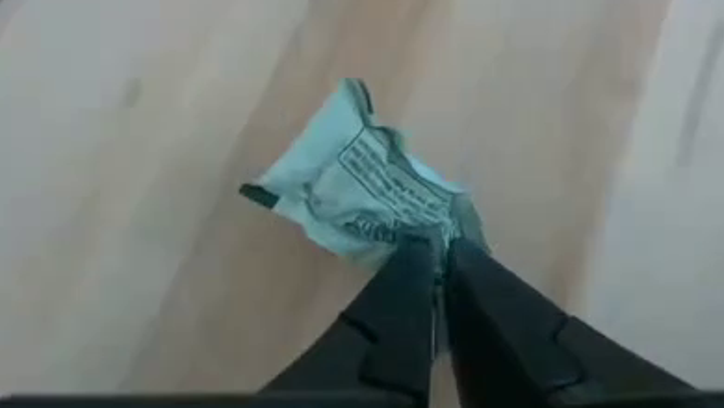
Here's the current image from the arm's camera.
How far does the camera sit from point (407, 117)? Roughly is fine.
112 mm
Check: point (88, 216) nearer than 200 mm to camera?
yes
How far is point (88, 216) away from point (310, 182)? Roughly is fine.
43 mm
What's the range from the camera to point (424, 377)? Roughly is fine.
66 mm
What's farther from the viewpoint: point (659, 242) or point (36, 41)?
point (36, 41)
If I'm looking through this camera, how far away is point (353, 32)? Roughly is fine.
118 mm
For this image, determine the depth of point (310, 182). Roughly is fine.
101 mm
